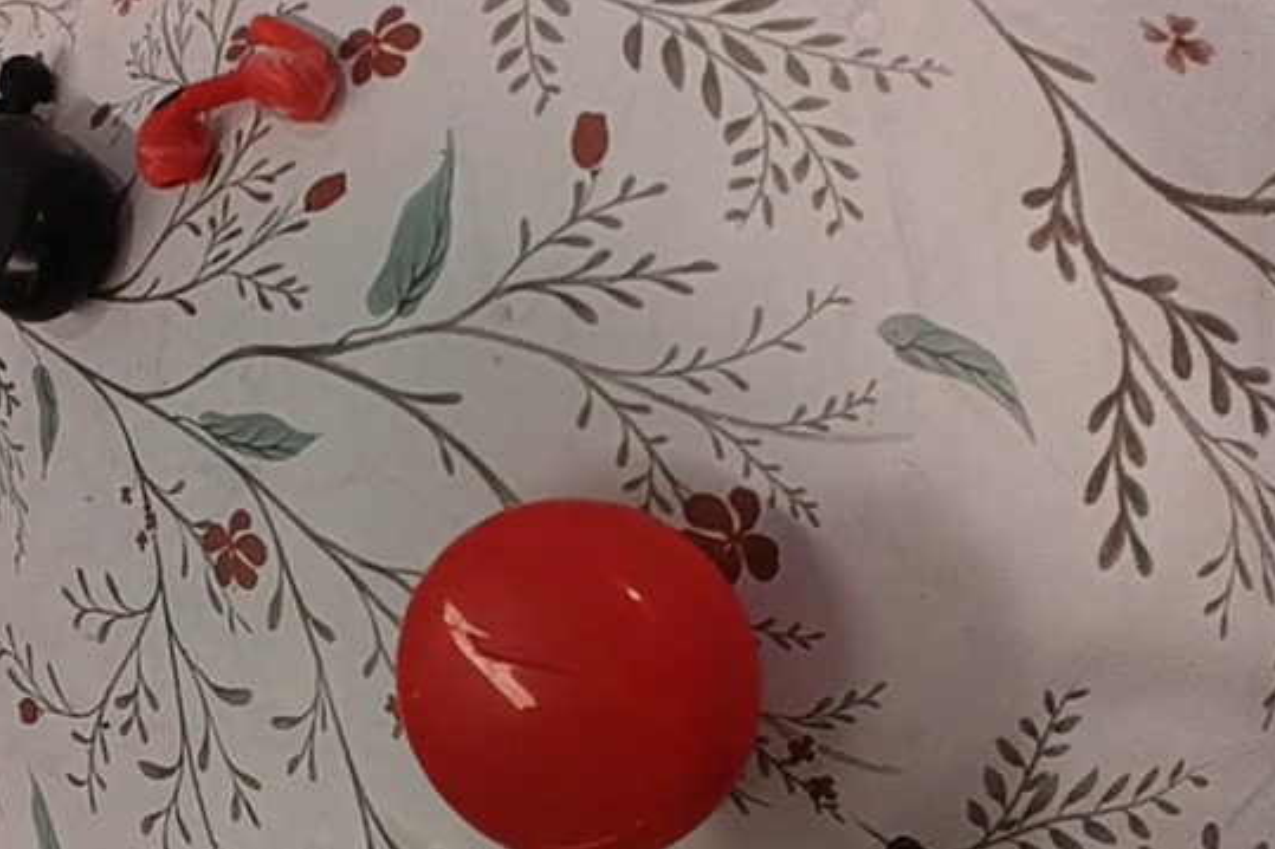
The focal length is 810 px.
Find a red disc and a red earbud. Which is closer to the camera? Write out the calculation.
Red disc: pixel (580, 679), depth ≈ 9.3 cm
Red earbud: pixel (287, 69), depth ≈ 12.1 cm
Comparison: 9.3 < 12.1
Closer: red disc
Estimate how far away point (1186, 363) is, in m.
0.082
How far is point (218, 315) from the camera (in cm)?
14.2
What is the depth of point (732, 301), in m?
0.107
